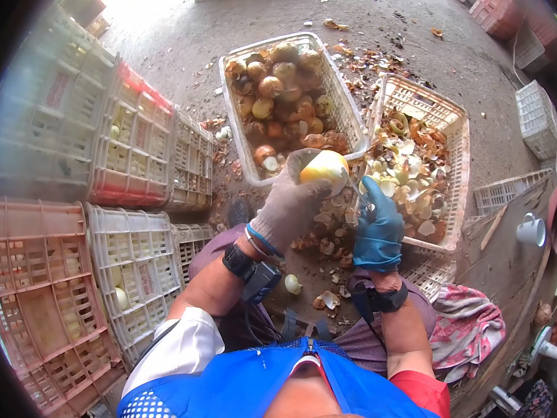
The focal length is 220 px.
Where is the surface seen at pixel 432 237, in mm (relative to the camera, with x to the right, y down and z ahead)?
(505, 93, 567)

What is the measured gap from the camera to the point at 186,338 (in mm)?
209

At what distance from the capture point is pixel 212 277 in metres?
0.305

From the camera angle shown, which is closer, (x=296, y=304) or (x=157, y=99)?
(x=157, y=99)

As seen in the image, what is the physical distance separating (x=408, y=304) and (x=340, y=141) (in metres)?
0.529

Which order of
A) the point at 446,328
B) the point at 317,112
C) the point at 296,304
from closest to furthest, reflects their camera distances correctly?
the point at 446,328 < the point at 317,112 < the point at 296,304

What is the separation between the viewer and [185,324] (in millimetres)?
224

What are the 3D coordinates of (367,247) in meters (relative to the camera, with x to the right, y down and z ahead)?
(0.134, 0.058, 0.303)

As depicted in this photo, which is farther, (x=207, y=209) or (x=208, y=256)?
(x=207, y=209)

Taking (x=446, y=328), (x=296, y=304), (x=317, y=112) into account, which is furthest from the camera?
(x=296, y=304)

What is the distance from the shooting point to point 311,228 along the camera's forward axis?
746 mm

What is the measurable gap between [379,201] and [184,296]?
1.121 ft

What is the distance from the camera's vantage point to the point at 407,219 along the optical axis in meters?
0.573

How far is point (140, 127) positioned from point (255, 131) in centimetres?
36.2

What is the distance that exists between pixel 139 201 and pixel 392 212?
0.572m

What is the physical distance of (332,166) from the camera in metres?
0.275

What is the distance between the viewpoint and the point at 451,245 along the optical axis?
0.471 meters

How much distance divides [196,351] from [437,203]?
728 mm

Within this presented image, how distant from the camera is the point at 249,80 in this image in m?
0.608

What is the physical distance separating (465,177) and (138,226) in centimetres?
91.6

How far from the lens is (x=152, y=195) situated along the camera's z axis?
0.493m

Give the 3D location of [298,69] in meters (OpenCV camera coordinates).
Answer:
(0.055, -0.461, 0.599)

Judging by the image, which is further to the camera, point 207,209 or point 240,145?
point 207,209
